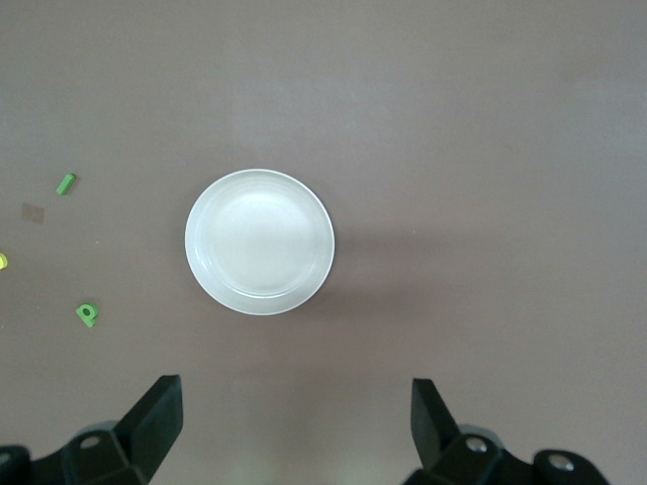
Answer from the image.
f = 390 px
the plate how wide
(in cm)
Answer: 19.8
